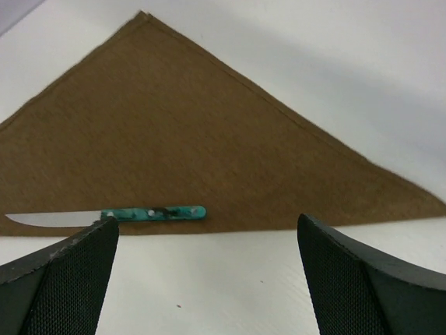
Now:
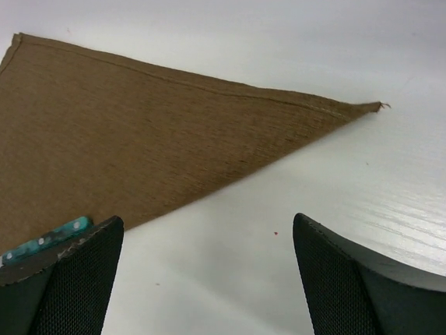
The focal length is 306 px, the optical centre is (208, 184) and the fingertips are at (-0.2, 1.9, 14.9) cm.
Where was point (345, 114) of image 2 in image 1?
[442, 209]
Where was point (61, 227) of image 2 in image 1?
[176, 207]
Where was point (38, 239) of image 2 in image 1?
[147, 210]
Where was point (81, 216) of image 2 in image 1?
[198, 205]
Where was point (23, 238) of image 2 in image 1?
[124, 203]
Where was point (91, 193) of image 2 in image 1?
[208, 189]
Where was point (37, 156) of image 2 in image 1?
[150, 135]
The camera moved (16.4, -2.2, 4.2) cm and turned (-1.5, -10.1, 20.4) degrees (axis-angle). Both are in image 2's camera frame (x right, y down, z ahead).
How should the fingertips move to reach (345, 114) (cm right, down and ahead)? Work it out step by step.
Same point in image 1: (442, 209)
Lens distortion: small
With the camera's turn undone = (442, 209) rotated by (1.5, 10.1, -20.4) degrees = (533, 96)
Parallax in x = 533 - 345 = 188 px
Pixels from centre = 533 - 208 = 325 px
Depth = (focal length * move right - pixels from centre * move ahead) / parallax = (306 * 16.4 - 325 * 4.2) / 188 = (5018.4 - 1365) / 188 = 3653.4 / 188 = 19.4 cm
Right of the camera = (x - centre x) * depth / focal length = (345 - 208) * 19.4 / 306 = 8.7 cm
Down from the camera = (y - centre y) * depth / focal length = (114 - 184) * 19.4 / 306 = -4.4 cm
From the fingertips = (right, down, depth) - fingertips = (8.7, -4.4, 19.4) - (-0.2, 1.9, 14.9) = (8.9, -6.3, 4.5) cm
Would the fingertips close on that exact spot? no
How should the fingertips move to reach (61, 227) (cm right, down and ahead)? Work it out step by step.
Same point in image 1: (176, 207)
Lens distortion: small
With the camera's turn undone = (176, 207) rotated by (1.5, 10.1, -20.4) degrees = (238, 199)
Parallax in x = 238 - 61 = 177 px
Pixels from centre = 238 - 208 = 30 px
Depth = (focal length * move right - pixels from centre * move ahead) / parallax = (306 * 16.4 - 30 * 4.2) / 177 = (5018.4 - 126) / 177 = 4892.4 / 177 = 27.6 cm
Right of the camera = (x - centre x) * depth / focal length = (61 - 208) * 27.6 / 306 = -13.3 cm
Down from the camera = (y - centre y) * depth / focal length = (227 - 184) * 27.6 / 306 = 3.9 cm
From the fingertips = (right, down, depth) - fingertips = (-13.3, 3.9, 27.6) - (-0.2, 1.9, 14.9) = (-13.1, 2.0, 12.7) cm
Would the fingertips close on that exact spot? no
